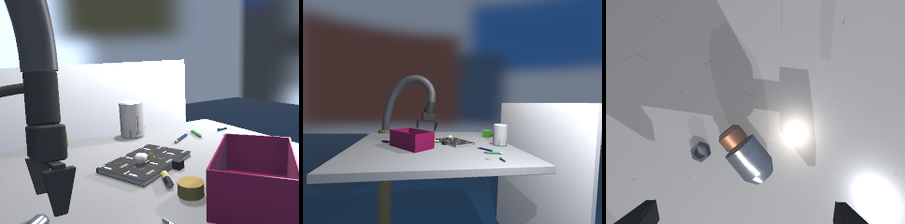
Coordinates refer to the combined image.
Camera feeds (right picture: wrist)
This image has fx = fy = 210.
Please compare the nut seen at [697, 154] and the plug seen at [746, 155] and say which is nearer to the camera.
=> the plug
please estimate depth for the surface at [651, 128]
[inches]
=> 6.7 inches
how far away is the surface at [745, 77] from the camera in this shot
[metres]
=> 0.148 metres
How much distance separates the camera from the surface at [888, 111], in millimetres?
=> 136 millimetres
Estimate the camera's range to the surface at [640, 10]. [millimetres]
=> 150 millimetres
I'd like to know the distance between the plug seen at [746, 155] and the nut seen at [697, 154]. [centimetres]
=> 5.0 centimetres
